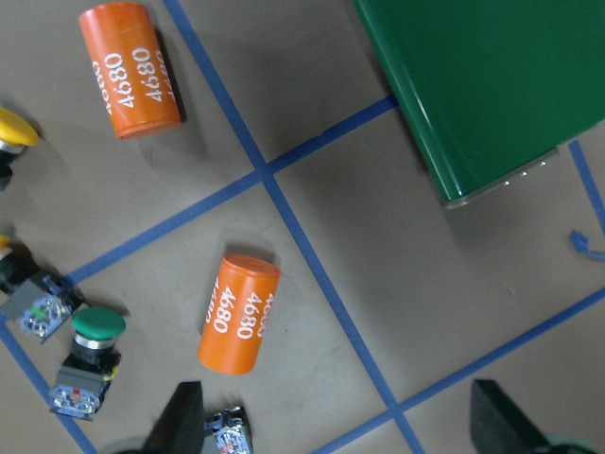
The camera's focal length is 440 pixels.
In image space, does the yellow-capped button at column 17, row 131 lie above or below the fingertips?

above

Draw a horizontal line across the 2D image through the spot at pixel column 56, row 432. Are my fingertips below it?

no

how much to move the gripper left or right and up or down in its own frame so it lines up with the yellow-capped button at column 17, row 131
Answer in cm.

left 20.7 cm, then up 10.8 cm

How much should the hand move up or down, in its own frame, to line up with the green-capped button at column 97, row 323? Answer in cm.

down 2.9 cm

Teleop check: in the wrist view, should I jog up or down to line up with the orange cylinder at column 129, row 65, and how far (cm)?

up 14.9 cm

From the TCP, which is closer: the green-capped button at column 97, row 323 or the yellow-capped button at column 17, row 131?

the green-capped button

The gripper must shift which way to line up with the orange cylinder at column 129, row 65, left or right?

left

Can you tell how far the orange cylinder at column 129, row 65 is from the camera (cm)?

approximately 28.1 cm

